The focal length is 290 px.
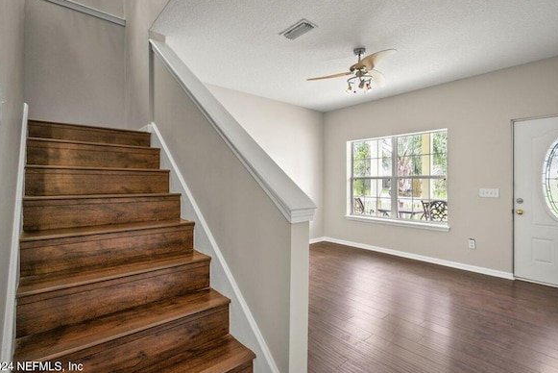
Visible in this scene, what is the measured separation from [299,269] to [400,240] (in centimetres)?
383

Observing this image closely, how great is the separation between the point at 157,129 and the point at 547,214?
4453 millimetres

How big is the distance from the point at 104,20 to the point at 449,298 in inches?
200

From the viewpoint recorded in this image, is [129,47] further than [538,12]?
Yes

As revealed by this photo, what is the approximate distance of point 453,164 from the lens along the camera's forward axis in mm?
4062

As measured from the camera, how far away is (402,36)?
9.09 feet

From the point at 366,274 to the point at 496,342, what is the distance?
1.65 metres

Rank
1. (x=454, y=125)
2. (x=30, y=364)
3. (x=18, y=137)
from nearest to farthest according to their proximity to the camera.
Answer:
(x=30, y=364), (x=18, y=137), (x=454, y=125)

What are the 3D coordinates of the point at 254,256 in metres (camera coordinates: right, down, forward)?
(-0.13, 0.38, 1.56)

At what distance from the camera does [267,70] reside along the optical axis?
147 inches

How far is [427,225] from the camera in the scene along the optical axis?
431 cm

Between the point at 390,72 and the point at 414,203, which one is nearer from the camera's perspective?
the point at 390,72

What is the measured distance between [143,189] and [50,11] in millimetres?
2598

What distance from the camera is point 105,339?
124 centimetres

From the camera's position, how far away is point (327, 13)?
2435mm

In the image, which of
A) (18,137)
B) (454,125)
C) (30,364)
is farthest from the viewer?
(454,125)

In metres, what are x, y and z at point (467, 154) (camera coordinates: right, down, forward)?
(2.63, -0.45, 3.92)

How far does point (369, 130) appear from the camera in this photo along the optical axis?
508 cm

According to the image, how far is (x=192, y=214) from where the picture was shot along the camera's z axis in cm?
204

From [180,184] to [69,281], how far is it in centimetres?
99

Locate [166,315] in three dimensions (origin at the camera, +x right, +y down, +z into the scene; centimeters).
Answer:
(-55, 63, 143)

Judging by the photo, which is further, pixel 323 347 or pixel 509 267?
pixel 509 267

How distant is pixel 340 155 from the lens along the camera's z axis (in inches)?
221
